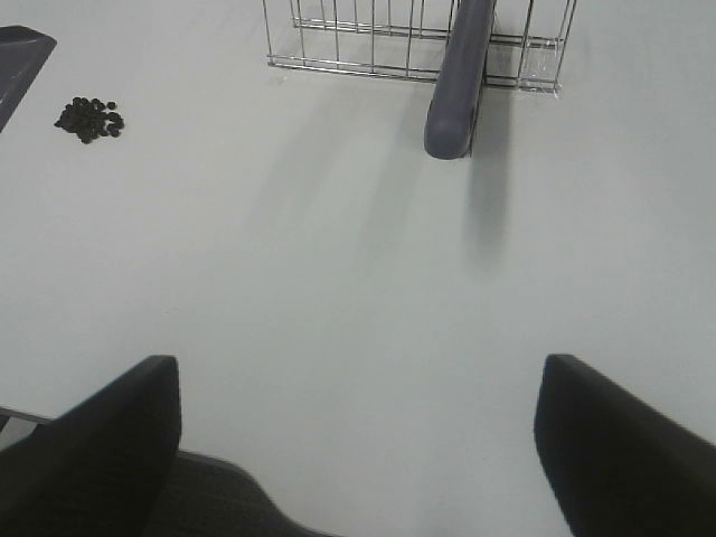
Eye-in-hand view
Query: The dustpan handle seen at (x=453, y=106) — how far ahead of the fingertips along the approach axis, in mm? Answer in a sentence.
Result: In the pointing direction, the distance still to close between the jaws and the dustpan handle seen at (x=453, y=106) is 234 millimetres.
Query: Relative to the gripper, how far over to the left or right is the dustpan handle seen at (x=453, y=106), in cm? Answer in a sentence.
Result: The side-to-side move that centers the gripper on the dustpan handle seen at (x=453, y=106) is 6.1 centimetres to the right.
